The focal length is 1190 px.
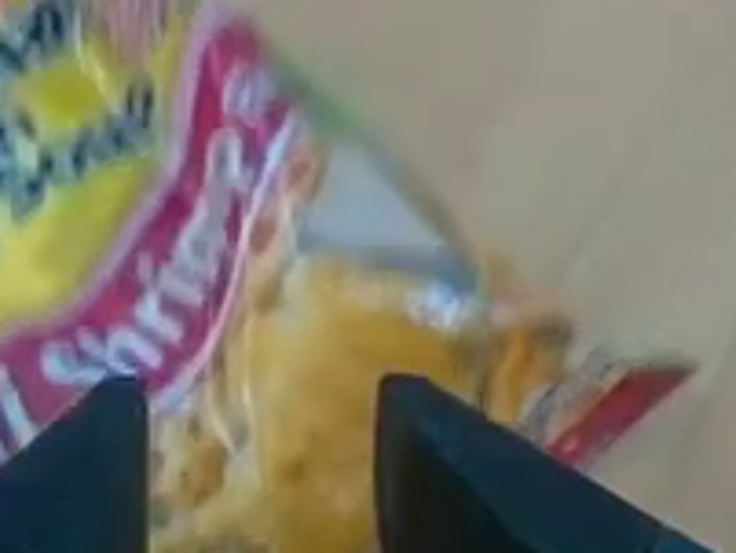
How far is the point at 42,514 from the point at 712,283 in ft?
0.48

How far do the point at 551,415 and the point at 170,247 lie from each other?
0.178ft

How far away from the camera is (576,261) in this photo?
0.20 metres

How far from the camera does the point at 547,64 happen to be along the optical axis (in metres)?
0.21

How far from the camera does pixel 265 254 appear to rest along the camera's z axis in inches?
6.01

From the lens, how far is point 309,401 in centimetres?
14.6

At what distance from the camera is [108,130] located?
0.16m

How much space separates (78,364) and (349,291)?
0.116ft

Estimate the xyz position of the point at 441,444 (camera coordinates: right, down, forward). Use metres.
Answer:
(0.005, 0.012, 0.092)

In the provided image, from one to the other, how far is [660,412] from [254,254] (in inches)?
2.89

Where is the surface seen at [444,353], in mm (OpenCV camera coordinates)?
(9, 10, 154)

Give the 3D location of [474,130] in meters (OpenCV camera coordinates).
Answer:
(0.017, -0.024, 0.203)

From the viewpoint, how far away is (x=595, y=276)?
19.7 centimetres

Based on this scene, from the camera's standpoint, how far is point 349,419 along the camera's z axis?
147mm

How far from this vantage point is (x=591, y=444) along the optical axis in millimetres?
170

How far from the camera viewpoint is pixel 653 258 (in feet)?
0.65
